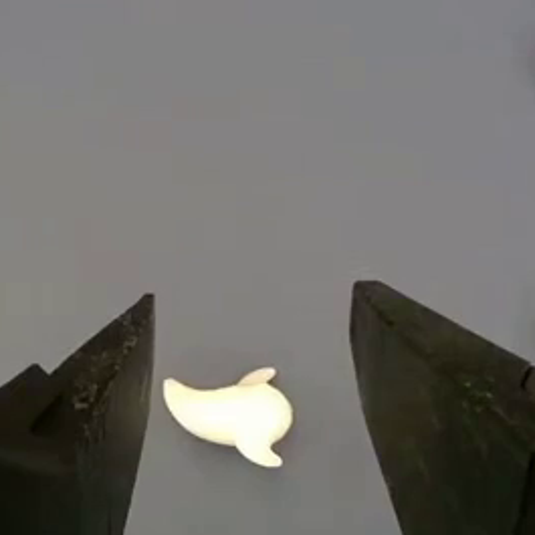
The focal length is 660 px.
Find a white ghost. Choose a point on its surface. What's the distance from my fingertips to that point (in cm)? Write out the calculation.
Where the fingertips would meet: pixel (237, 315), depth ≈ 11.0 cm
White ghost: pixel (231, 416), depth ≈ 14.9 cm
Ahead = object depth - fingertip depth = 14.9 - 11.0 = 3.9 cm
Right of the fingertips ≈ 0.2 cm
Down from the fingertips ≈ 3.0 cm
Total distance = √(ahead² + right² + down²) = √(3.9² + 0.2² + 3.0²) = 4.9 cm
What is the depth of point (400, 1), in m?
0.238
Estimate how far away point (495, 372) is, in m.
0.072
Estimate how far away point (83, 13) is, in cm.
24.6
